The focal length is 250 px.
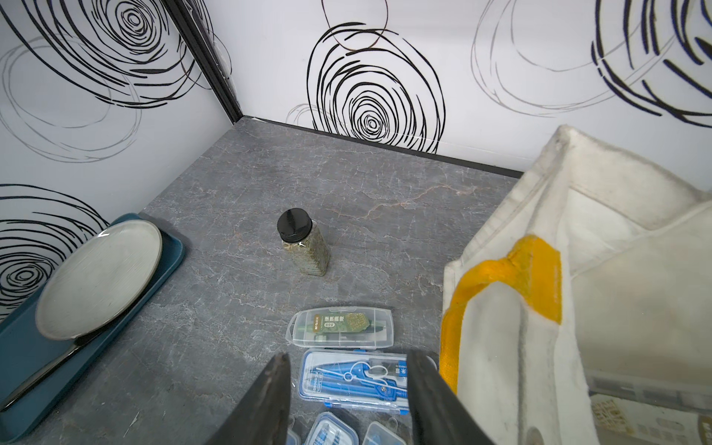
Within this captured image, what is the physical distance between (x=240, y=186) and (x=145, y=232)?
0.603 feet

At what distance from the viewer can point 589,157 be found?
0.14m

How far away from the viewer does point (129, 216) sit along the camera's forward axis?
1.676 ft

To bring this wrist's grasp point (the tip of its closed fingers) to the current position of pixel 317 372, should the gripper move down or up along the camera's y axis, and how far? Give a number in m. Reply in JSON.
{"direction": "down", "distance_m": 0.116}

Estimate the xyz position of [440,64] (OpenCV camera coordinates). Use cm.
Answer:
(14.8, -23.4, 39.8)

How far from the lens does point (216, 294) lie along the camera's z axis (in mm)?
392

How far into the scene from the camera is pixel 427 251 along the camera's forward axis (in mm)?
371

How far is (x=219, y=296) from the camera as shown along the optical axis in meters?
0.39

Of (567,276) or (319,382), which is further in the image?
(319,382)

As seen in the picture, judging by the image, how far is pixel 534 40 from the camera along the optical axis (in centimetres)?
32.3

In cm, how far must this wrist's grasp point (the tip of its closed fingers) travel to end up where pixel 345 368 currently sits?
22.5

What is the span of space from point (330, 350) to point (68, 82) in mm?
634

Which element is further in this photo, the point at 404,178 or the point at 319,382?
the point at 404,178

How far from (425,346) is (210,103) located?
0.74m

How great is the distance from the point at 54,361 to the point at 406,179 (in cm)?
60.4

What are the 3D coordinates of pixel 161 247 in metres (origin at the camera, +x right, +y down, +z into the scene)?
(-0.324, 0.043, 0.432)

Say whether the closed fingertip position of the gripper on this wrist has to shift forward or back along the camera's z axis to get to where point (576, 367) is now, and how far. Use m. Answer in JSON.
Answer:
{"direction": "forward", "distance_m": 0.039}

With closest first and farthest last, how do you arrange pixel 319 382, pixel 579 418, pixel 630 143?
pixel 579 418 → pixel 319 382 → pixel 630 143

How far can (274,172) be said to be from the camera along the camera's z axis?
0.53 m

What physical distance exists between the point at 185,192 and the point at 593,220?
25.44 inches

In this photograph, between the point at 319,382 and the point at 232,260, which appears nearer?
the point at 319,382

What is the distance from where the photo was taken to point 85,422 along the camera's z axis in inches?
12.61

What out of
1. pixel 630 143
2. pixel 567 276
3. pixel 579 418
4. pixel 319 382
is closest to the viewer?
pixel 579 418

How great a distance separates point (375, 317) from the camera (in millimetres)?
316

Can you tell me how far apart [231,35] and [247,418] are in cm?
72.2

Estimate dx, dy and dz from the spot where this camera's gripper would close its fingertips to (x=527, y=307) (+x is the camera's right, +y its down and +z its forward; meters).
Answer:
(0.088, -0.011, 0.028)

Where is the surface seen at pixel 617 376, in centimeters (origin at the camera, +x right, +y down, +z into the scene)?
(22.6, 12.1, 20.8)
